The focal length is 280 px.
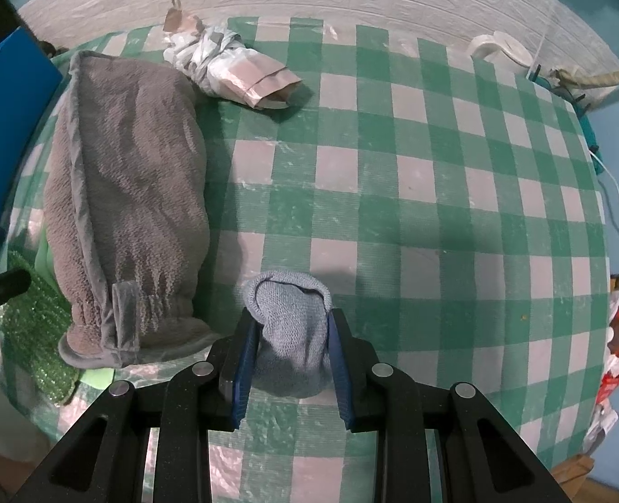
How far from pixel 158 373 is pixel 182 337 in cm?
6.3

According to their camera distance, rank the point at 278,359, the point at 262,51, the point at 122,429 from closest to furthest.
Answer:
1. the point at 122,429
2. the point at 278,359
3. the point at 262,51

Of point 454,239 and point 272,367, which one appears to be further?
point 454,239

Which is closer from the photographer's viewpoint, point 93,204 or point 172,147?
point 93,204

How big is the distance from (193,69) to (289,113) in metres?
0.082

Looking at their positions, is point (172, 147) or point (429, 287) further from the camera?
point (429, 287)

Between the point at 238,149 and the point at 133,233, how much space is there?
0.346 feet

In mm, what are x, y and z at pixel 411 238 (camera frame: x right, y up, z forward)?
(71, 9, 184)

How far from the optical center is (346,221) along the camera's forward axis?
0.185 m

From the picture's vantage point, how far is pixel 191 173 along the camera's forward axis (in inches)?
5.81

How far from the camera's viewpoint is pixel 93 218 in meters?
0.098

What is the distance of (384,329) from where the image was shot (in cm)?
16.9

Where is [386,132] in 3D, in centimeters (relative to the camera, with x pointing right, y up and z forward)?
(6.0, 9.1, 19.7)

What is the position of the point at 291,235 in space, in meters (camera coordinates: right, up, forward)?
(-0.012, 0.010, 0.181)

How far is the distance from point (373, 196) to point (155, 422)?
17.8cm

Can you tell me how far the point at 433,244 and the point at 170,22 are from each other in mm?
259

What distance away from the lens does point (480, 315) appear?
0.172 metres

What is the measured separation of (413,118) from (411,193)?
0.221 feet

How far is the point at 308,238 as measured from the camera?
0.181 meters

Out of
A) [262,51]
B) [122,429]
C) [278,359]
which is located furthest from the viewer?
[262,51]

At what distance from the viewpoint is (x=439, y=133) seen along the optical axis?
7.81 inches

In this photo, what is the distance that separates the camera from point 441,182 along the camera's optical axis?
19.2 cm

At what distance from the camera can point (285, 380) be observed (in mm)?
105
